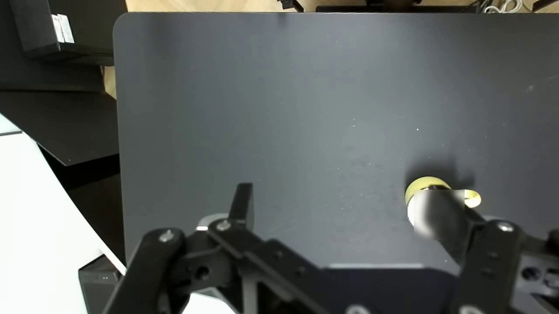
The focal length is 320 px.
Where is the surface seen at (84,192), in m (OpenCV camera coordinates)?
(-0.809, 0.139, 1.323)

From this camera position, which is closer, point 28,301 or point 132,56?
point 132,56

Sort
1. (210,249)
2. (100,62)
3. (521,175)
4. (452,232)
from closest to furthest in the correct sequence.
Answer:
(210,249), (452,232), (521,175), (100,62)

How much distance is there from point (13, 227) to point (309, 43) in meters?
1.198

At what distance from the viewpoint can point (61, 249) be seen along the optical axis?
4.188ft

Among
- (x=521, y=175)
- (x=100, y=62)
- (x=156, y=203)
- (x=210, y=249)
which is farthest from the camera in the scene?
(x=100, y=62)

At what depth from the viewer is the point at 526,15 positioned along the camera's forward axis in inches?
21.22

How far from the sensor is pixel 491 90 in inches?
22.63

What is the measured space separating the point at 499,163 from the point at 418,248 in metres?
0.228

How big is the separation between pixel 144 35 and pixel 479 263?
810mm

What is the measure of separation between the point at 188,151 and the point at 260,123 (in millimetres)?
196

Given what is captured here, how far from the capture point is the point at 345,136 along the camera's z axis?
66.3 centimetres

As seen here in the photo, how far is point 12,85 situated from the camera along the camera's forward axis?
121.4cm

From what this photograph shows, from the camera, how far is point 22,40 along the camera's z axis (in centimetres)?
124.0

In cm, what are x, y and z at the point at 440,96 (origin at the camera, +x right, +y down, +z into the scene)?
(29.9, -11.6, 59.9)

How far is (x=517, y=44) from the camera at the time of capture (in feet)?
1.805

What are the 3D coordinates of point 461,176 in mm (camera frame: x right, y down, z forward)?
(349, 34, 619)

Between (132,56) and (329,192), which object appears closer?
(329,192)

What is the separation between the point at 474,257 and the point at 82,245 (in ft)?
5.198

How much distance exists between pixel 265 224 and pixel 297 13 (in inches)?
18.30

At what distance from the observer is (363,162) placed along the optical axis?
664 mm

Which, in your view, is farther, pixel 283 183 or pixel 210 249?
pixel 283 183

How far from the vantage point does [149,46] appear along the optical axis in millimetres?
741
